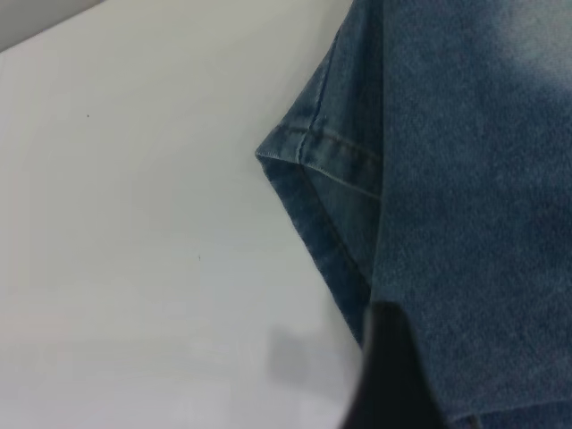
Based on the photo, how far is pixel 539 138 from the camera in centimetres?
19.7

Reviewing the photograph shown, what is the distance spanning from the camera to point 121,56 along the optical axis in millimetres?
296

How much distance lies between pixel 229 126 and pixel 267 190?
0.039 m

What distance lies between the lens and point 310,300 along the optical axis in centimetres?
26.4

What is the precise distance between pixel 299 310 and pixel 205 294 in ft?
0.161

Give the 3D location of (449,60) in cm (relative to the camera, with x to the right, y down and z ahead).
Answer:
(5.8, -5.9, 20.4)

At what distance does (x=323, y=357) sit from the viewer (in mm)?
260

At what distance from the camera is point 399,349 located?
0.103 m

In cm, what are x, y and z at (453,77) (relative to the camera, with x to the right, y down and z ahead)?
(5.9, -5.3, 20.2)

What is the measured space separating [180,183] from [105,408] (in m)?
0.120

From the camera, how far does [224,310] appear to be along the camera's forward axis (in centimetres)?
27.2

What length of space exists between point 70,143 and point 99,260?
0.066 metres

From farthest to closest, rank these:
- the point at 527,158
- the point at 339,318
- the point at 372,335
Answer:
the point at 339,318 → the point at 527,158 → the point at 372,335

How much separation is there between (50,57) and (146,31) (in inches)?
2.25

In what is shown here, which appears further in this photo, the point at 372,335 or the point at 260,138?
the point at 260,138

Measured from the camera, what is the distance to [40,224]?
11.70 inches

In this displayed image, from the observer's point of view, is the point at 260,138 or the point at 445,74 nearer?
the point at 445,74

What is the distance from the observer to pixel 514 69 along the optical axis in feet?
0.670

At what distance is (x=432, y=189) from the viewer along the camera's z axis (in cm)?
19.7

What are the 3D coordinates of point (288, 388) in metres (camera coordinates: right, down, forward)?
(-0.002, 0.080, 0.262)

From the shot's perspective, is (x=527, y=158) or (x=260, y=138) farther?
(x=260, y=138)

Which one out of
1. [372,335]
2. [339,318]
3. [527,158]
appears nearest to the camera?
[372,335]

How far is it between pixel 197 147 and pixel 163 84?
0.039 metres
